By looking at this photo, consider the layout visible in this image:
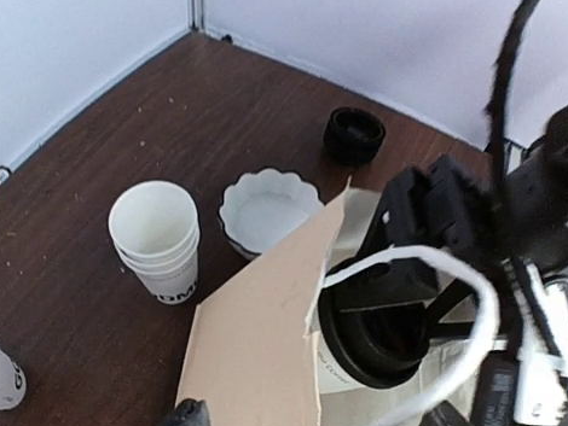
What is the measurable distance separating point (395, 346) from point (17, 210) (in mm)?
568

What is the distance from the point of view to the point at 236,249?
1.726ft

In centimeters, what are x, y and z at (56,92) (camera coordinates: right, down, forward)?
(-40.6, -21.1, 62.5)

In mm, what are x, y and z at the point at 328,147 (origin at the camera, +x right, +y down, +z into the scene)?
(68, -102, 627)

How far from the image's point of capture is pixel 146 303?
1.555 feet

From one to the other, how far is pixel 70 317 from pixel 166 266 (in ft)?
0.61

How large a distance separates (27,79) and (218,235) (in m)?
0.42

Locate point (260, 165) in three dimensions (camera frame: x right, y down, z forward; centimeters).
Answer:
(-3.6, -7.1, 61.6)

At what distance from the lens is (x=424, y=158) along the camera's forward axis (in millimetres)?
659

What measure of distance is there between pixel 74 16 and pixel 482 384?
2.424 feet

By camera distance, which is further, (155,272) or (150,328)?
(150,328)

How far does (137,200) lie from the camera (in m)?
0.40

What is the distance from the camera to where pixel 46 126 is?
2.087ft

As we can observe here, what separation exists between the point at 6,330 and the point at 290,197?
0.43 metres

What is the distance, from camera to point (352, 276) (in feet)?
0.72

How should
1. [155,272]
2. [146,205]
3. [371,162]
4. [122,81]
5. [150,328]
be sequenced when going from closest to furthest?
1. [155,272]
2. [146,205]
3. [150,328]
4. [371,162]
5. [122,81]

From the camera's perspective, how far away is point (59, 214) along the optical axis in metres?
0.54

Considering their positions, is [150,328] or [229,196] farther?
[229,196]

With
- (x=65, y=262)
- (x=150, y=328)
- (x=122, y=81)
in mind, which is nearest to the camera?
(x=150, y=328)

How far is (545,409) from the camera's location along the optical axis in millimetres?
128

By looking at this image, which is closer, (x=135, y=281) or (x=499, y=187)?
(x=499, y=187)

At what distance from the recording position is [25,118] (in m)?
0.59

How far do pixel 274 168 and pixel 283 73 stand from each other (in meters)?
0.25
